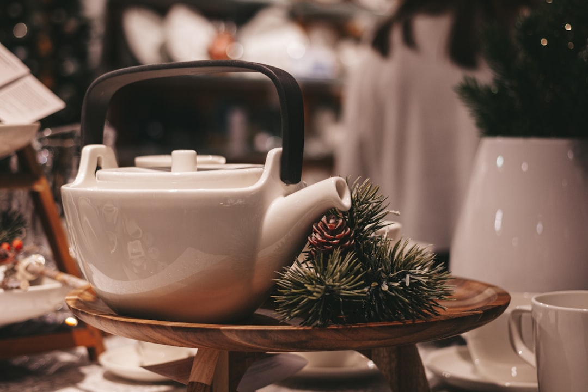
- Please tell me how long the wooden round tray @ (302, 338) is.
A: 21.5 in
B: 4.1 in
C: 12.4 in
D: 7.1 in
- C
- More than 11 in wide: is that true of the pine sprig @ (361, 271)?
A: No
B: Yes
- A
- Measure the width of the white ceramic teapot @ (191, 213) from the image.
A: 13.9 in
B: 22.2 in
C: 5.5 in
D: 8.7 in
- D
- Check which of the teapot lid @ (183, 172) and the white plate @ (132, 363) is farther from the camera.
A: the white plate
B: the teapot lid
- A
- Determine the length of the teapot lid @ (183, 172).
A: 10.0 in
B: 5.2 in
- B
